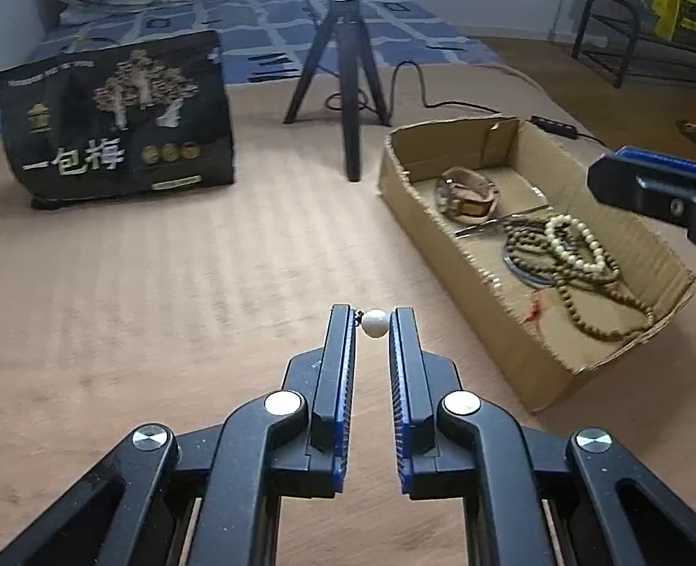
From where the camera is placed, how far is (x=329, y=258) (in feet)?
1.12

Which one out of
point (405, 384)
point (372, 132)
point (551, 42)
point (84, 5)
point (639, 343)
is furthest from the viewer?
point (551, 42)

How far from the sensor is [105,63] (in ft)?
0.94

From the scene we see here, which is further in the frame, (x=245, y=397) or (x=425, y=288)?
(x=425, y=288)

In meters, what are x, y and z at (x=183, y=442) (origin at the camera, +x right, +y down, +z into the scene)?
(-0.033, 0.033, 0.078)

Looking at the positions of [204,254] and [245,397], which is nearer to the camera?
[245,397]

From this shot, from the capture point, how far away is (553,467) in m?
0.07

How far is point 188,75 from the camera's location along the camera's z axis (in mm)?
318

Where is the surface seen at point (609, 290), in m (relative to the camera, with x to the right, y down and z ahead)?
(0.215, 0.014, 0.311)

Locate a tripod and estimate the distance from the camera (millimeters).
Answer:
(347, 112), 389 millimeters

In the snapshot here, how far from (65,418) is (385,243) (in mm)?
283

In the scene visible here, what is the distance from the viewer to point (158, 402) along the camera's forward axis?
253 millimetres

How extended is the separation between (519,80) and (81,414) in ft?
2.41

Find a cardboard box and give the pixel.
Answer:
(602, 355)

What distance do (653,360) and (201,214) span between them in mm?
408

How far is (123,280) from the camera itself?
312mm

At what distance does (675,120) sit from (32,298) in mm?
2041

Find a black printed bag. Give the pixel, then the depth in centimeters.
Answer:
(120, 133), 33.3 centimeters

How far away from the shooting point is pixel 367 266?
0.34 metres

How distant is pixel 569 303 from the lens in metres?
0.30

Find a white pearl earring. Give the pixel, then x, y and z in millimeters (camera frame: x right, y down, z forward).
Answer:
(375,323), at (8, 11, 120)

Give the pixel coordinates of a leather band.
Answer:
[469, 193]
